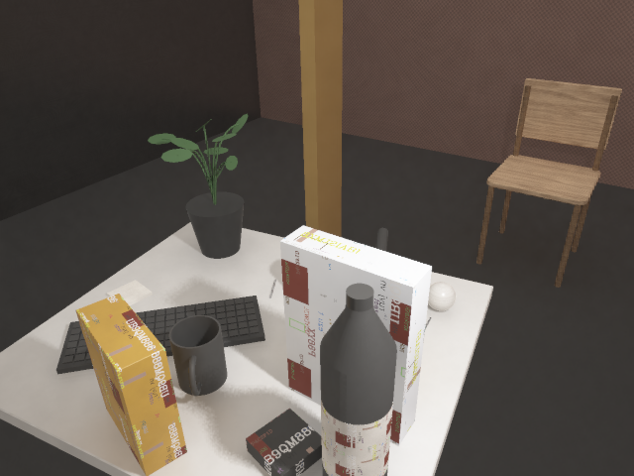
Say which is more distant from the camera: the bottle seen at (357, 389) or the box seen at (323, 298).
Answer: It would be the box.
Measure how much further back the spot at pixel (69, 350) is relative to the spot at pixel (361, 463).
Answer: It's 29 cm deeper.
Say the depth of the spot at pixel (238, 310).
Answer: It's roughly 100 cm from the lens.
From the viewpoint of this shot, is the spot at pixel (343, 302) under 100 cm away? Yes or no?
Answer: yes
What is the distance between the camera and the spot at pixel (516, 416)?
Answer: It's 180 cm away.
What's the depth of the spot at pixel (559, 384) in this frame?
Answer: Roughly 192 cm.
Tell me the distance between the box seen at (323, 298) and the bottle seen at (357, 389).
Answer: Approximately 17 cm.
